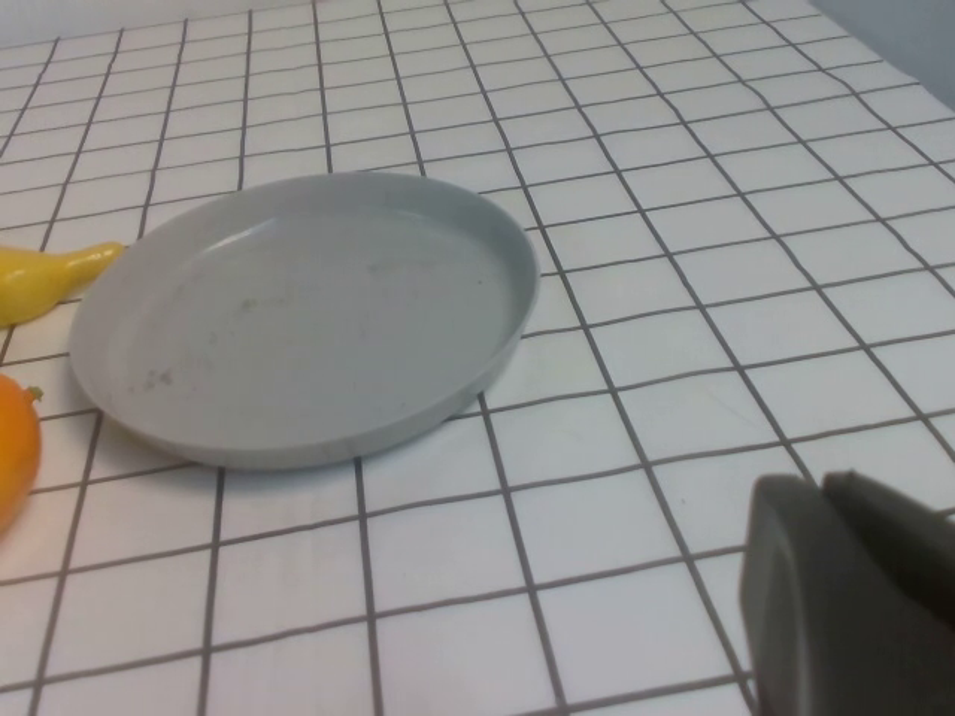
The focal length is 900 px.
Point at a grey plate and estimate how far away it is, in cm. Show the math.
Location: (299, 313)
Edges: (77, 384), (536, 261)
Size in the image = sqrt((536 - 77)^2 + (384 - 261)^2) = 475 px
Real size: about 19.4 cm
Depth = focal length * real size / size in the image = 900 * 19.4 / 475 = 36.8 cm
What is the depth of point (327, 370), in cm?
37.1
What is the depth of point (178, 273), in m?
0.428
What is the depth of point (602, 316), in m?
0.396
